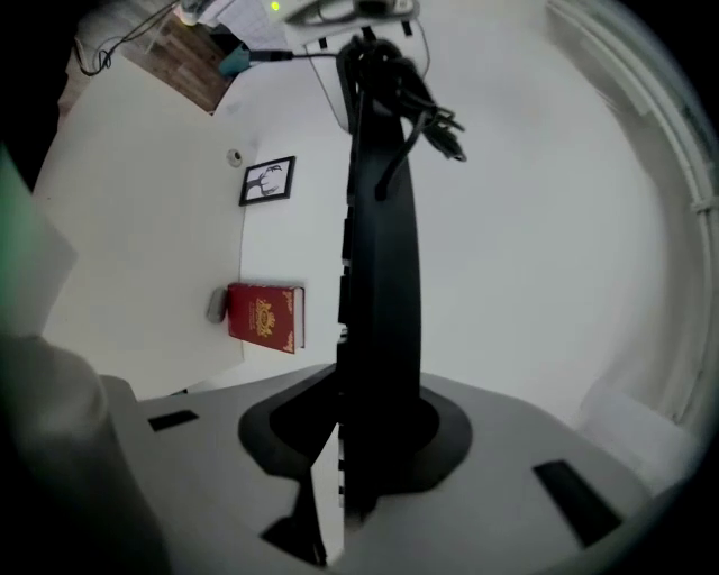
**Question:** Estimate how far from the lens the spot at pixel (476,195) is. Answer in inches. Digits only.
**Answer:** 13.7

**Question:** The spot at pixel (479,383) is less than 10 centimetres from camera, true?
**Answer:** no

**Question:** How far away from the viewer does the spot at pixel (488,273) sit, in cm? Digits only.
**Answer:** 34.5

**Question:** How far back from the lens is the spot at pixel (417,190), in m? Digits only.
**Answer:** 0.383

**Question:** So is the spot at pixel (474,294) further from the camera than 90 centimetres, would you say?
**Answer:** no

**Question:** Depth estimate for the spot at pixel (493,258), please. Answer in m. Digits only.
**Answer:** 0.341

